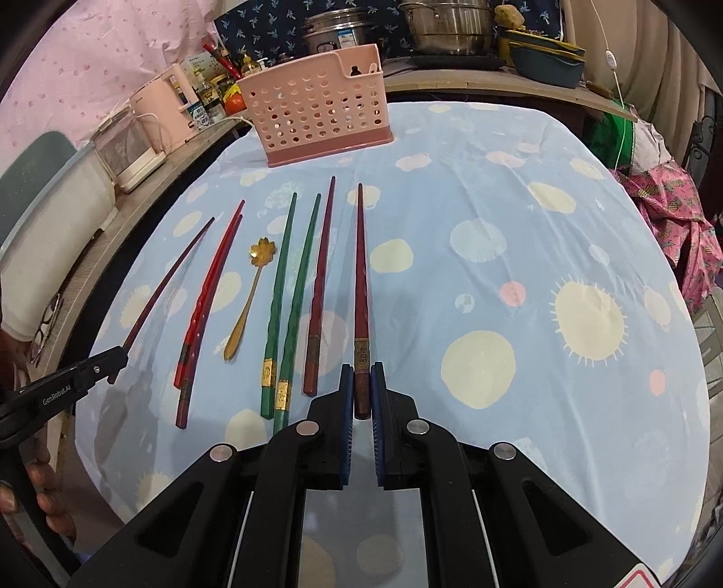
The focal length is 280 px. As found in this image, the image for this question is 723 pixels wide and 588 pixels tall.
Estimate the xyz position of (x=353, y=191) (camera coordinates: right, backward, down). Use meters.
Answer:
(-0.010, -0.272, -0.115)

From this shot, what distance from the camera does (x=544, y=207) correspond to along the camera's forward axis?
211 mm

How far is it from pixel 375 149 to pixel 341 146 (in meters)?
0.051

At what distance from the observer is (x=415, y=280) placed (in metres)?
0.195

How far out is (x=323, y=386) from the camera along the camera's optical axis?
0.166m

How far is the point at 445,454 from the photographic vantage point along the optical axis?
0.202ft

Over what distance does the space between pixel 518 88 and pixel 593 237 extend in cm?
50.8

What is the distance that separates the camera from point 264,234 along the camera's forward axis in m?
0.266

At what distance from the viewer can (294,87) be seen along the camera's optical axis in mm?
263

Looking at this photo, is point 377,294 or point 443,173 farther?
point 443,173

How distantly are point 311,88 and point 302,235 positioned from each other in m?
0.206

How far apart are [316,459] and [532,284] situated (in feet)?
0.586

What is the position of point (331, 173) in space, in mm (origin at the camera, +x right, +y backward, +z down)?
(-37, -304, -153)

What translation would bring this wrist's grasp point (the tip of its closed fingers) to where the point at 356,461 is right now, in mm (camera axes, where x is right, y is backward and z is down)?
(-5, -7, 49)

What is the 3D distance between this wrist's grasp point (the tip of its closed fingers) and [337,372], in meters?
0.044

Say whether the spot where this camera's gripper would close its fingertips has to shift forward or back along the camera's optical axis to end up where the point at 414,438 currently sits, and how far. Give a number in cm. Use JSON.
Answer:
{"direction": "back", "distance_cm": 6.0}

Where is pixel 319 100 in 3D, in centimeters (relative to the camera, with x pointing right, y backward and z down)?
(-5.5, -28.2, -25.6)

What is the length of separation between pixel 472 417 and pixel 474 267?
0.105 meters

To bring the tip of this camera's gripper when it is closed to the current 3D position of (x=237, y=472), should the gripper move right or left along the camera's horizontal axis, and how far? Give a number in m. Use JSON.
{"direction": "left", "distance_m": 0.034}

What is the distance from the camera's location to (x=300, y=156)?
350mm

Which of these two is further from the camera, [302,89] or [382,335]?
[302,89]

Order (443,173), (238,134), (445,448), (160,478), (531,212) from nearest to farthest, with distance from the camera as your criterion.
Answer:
(445,448), (160,478), (531,212), (443,173), (238,134)

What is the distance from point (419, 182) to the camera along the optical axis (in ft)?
0.854

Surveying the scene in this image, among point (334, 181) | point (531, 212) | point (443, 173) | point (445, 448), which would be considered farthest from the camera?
point (334, 181)

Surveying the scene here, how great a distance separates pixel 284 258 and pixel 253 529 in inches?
8.71

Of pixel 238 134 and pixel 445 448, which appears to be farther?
pixel 238 134

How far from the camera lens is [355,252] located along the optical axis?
22.2 cm
